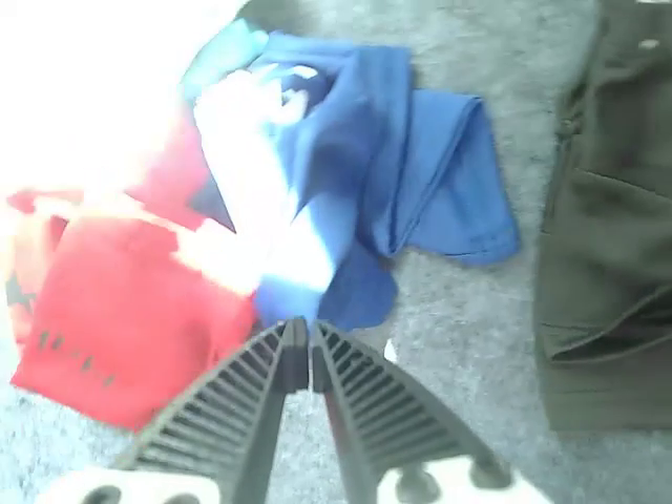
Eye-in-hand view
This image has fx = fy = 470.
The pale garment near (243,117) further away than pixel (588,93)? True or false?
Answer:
False.
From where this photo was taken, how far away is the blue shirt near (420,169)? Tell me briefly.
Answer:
Depth: 245 millimetres.
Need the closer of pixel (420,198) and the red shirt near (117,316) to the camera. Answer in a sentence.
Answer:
The red shirt near (117,316) is in front.
